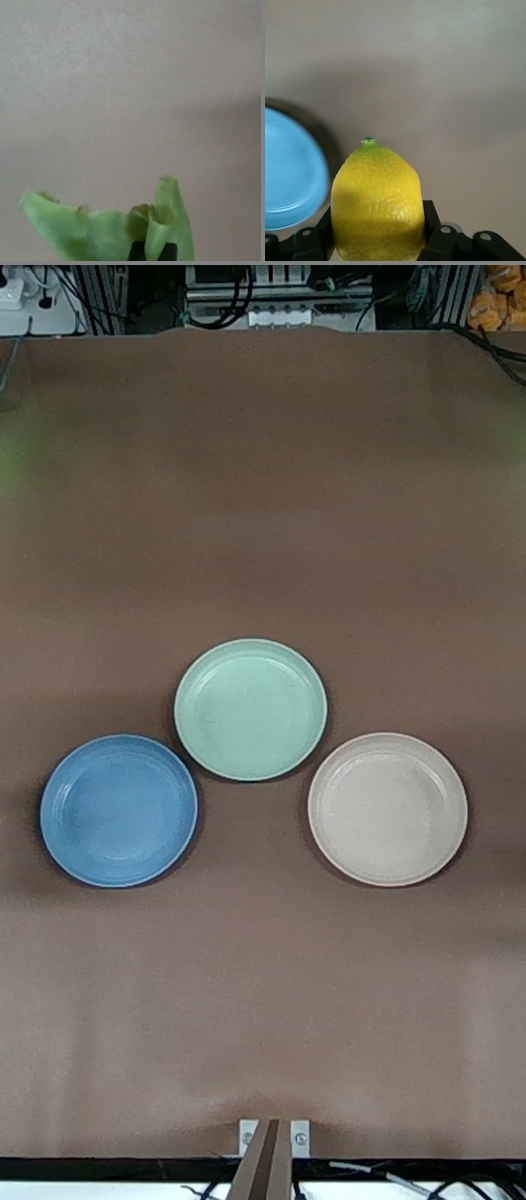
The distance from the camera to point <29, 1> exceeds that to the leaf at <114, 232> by 21.4 centimetres.
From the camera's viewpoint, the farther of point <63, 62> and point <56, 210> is point <63, 62>.
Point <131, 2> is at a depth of 36.5 centimetres.
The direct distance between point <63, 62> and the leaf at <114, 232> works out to 25.0 centimetres.
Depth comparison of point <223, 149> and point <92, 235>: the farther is point <223, 149>.
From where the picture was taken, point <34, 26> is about 38.4 centimetres away.
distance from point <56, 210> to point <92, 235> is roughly 1.7 centimetres
